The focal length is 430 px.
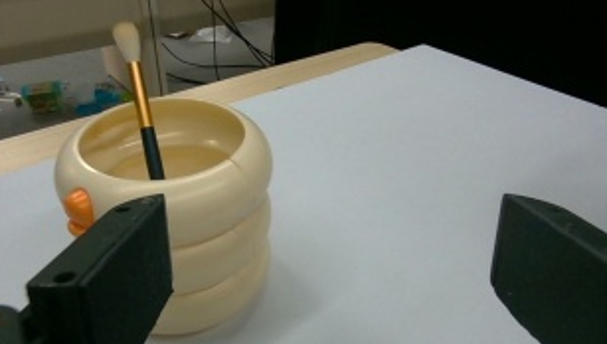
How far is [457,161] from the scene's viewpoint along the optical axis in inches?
15.50

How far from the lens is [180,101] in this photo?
24.2cm

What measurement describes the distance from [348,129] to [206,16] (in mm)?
1474

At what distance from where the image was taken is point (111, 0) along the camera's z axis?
1.484 m

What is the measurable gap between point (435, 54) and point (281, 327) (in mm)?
510

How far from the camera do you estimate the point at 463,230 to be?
0.314 m

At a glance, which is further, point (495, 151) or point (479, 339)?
point (495, 151)

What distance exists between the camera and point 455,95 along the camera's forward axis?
1.676 feet

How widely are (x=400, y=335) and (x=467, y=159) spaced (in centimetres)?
21.2

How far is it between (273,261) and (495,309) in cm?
13.9

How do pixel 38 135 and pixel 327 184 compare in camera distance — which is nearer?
pixel 327 184

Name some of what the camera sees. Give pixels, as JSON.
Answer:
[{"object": "pot", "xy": [171, 218]}]

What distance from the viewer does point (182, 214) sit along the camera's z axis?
0.582 ft

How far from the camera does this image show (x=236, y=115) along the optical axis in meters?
0.228

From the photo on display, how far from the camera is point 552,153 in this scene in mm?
414

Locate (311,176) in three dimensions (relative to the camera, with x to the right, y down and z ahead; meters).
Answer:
(0.006, 0.004, 0.359)

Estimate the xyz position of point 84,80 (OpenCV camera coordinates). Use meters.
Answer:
(-1.034, -0.432, 2.016)

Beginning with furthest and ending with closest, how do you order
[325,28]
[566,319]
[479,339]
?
[325,28]
[479,339]
[566,319]
